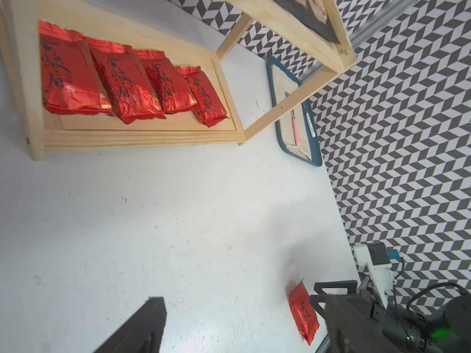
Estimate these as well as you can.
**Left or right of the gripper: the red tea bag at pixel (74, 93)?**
Left, judging by the image.

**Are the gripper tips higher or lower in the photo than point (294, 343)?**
In the photo, the gripper tips appear higher than point (294, 343).

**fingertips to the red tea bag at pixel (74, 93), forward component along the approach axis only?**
15.2 cm forward.

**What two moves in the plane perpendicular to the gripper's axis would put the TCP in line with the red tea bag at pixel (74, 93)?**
Move 15.9 cm left and 7.9 cm up.

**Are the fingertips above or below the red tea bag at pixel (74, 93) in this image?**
The fingertips appear below the red tea bag at pixel (74, 93) in the image.

